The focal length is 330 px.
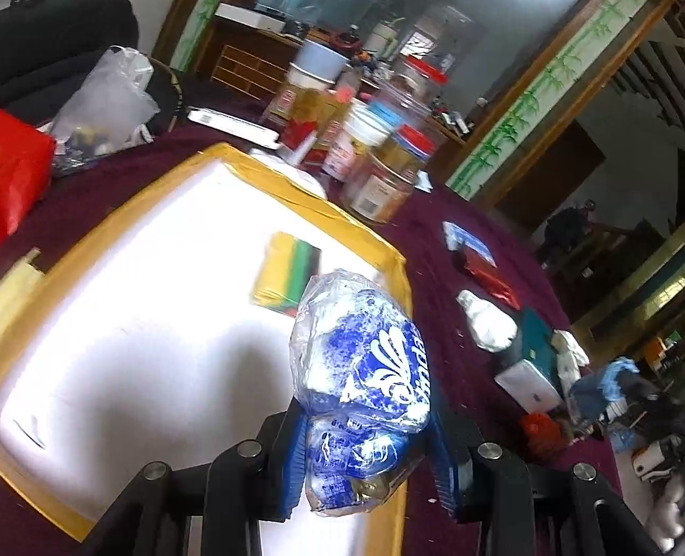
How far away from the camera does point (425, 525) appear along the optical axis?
7.26 inches

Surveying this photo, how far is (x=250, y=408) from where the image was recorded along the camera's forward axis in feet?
0.616

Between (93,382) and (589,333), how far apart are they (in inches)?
106.02

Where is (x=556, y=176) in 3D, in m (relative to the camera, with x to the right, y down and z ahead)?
(3.246, -1.645, 4.044)

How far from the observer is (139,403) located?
0.149 meters

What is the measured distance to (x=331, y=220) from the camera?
338 mm

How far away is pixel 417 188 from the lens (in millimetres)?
669

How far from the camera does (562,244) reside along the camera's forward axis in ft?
9.377

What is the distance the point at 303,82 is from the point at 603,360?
246.5cm

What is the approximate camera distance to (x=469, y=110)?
49.05 inches

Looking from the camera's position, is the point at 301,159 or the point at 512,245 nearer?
the point at 301,159

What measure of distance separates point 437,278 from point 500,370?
158mm

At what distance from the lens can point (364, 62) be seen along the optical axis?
107.9 cm

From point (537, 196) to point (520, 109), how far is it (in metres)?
3.856

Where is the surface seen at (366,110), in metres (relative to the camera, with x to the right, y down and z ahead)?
(0.034, -0.277, 0.484)

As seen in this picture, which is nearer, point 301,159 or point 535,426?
point 535,426

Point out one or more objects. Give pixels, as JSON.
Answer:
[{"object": "clear plastic bag", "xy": [103, 97]}]

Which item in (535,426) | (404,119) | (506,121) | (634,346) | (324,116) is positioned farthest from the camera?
(634,346)
